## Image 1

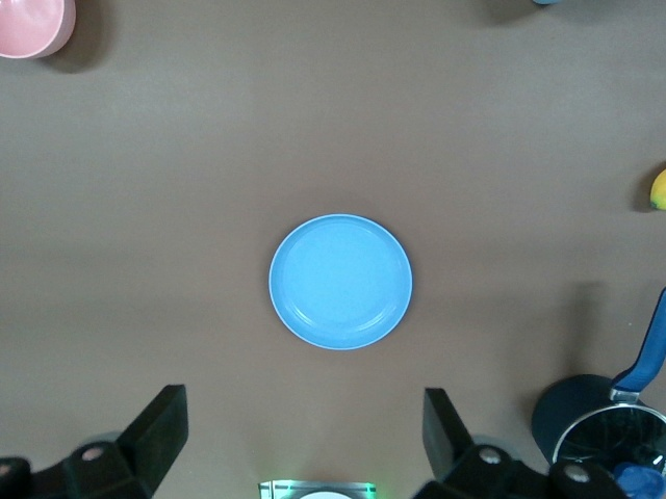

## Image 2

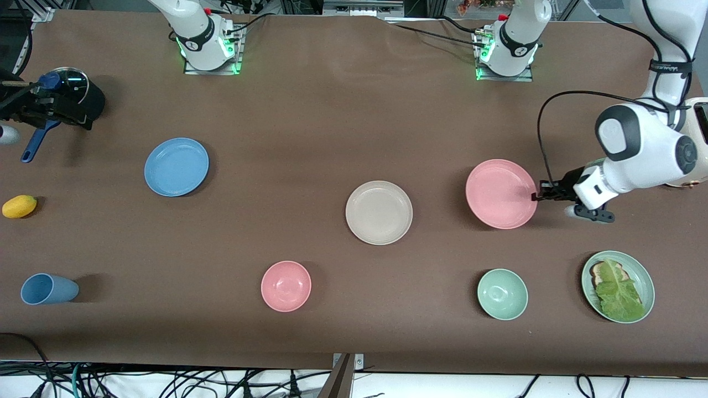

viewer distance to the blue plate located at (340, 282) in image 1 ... 0.58 metres
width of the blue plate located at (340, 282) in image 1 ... 0.20 metres
